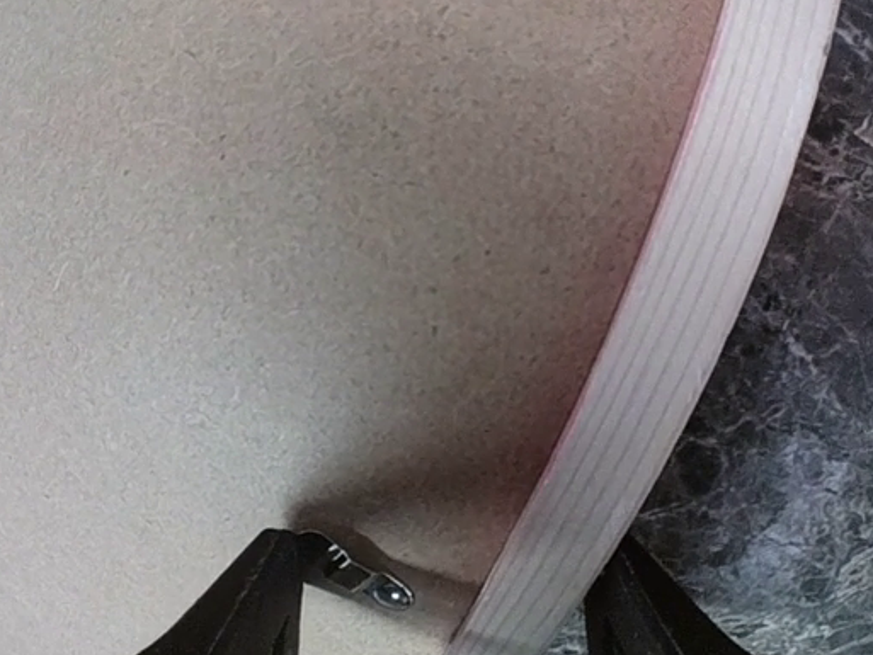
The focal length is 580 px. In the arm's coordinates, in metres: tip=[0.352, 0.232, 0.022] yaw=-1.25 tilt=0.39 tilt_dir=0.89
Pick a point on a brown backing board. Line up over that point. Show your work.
Brown backing board: pixel (290, 176)
Where the gripper would land: (447, 552)
Offset right in the picture ≈ -0.026 m
Offset up in the picture ≈ 0.065 m
Picture right, in the arm's axes = (cos(yaw), sin(yaw)) = (cos(-1.25), sin(-1.25)) = (0.315, -0.949)
Picture up, in the arm's axes = (-sin(yaw), cos(yaw)) = (0.949, 0.315)
Move = offset right × picture right + offset up × picture up = -0.026 × (0.315, -0.949) + 0.065 × (0.949, 0.315) = (0.053, 0.045) m
New position = tip + move = (0.352, 0.232) + (0.053, 0.045) = (0.405, 0.277) m
Length of the move = √(0.053² + 0.045²) = 0.070 m
Lined up before moving (within 0.02 m)? 0.070 ≥ 0.02, so no
